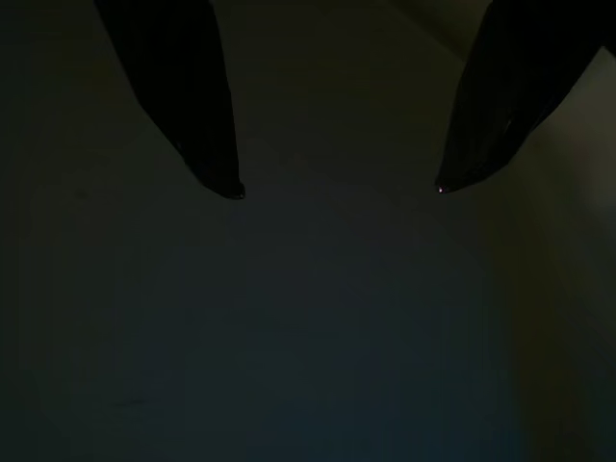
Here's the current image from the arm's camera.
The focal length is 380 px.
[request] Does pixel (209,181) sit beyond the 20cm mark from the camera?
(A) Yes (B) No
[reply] B
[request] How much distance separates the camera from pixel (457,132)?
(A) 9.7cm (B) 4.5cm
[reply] A
